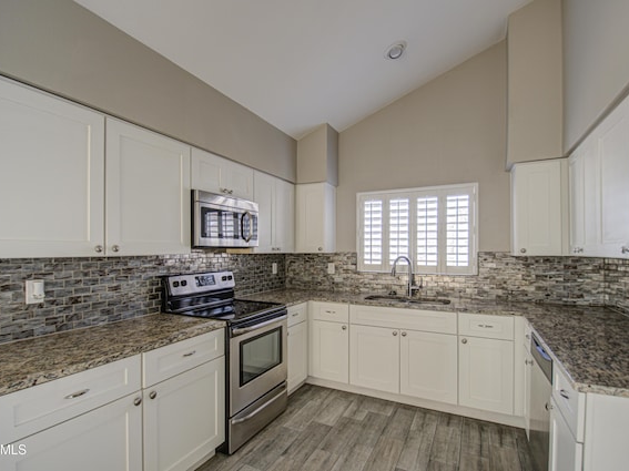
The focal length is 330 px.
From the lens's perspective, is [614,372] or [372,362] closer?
[614,372]

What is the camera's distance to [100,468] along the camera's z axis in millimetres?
1486

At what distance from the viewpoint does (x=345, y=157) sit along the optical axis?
3881mm

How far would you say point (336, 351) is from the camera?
325 cm

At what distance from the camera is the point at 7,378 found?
1211 millimetres

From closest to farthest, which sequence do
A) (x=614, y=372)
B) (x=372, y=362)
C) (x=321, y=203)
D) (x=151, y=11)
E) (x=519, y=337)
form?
1. (x=614, y=372)
2. (x=151, y=11)
3. (x=519, y=337)
4. (x=372, y=362)
5. (x=321, y=203)

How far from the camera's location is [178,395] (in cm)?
189

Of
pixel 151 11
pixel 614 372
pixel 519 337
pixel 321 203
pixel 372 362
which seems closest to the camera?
pixel 614 372

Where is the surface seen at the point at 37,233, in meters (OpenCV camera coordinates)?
(-1.30, -0.01, 1.52)

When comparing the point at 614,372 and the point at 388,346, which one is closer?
the point at 614,372

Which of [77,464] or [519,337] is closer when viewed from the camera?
[77,464]

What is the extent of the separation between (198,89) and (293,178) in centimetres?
150

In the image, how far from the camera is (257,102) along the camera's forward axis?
9.67 ft

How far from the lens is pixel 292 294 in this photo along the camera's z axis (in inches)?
139

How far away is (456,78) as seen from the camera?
3373 mm

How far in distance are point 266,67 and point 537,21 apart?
218 cm

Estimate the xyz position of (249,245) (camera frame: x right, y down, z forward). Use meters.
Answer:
(-0.57, 0.09, 2.90)

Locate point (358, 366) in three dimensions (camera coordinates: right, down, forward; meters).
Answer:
(0.41, 1.23, 3.16)

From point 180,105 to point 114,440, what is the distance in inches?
78.9

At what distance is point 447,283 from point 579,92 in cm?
182

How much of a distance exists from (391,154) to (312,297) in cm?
175

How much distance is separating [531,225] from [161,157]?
2879 mm

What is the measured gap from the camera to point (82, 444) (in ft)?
4.62
